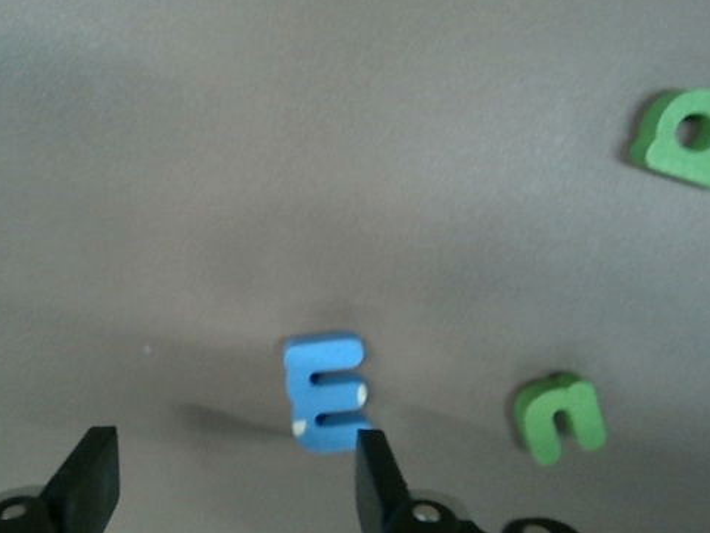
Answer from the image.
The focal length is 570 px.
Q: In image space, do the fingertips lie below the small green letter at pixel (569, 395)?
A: Yes.
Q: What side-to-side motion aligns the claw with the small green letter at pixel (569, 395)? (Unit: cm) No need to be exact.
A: 10 centimeters right.
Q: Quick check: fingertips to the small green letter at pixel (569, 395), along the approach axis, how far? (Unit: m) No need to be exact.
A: Around 0.01 meters.
